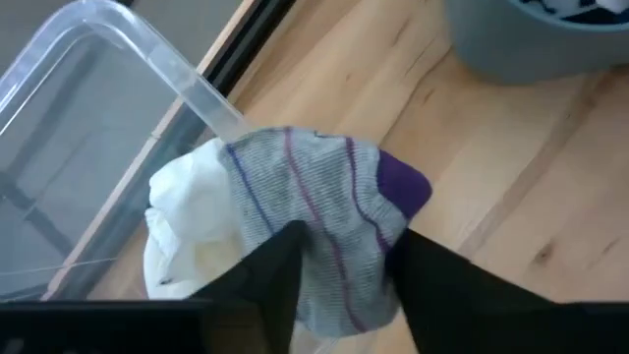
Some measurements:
[request] What is the grey sock at (314, 216)'s position relative to the fingertips, in the tool frame? A rough figure will do. Spell it out.
[reply] eleven millimetres left, nine millimetres up and four millimetres back
[request] how far is the white cloth at (192, 221) away from the gripper tips
A rough figure will do. Spell it out.
[reply] one hundred twenty-nine millimetres
